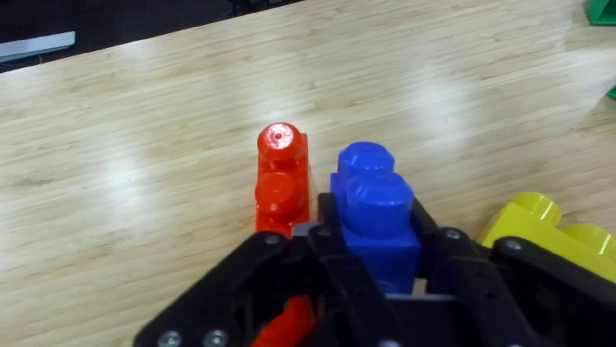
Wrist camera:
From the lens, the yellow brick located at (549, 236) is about 18.2 centimetres away.
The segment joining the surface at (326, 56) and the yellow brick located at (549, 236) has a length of 20.8 centimetres.
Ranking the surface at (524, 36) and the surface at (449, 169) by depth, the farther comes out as the surface at (524, 36).
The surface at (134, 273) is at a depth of 22.5 centimetres.
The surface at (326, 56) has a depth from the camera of 30.0 centimetres.
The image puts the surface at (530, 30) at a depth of 29.7 centimetres.
